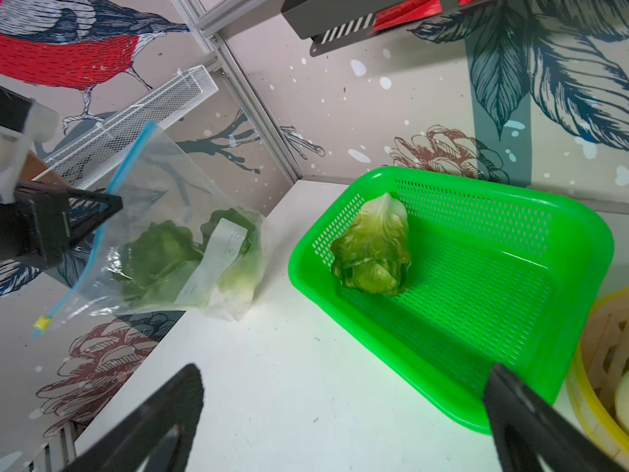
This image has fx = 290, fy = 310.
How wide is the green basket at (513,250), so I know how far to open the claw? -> 26.8 cm
